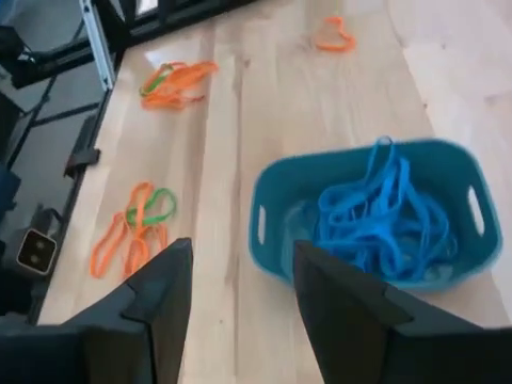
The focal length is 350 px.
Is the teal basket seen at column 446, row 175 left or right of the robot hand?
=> right
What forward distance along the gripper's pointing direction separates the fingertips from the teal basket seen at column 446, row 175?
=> 0.148 metres
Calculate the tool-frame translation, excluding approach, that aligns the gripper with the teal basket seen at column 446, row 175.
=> 0.164 metres to the right, then 0.021 metres down
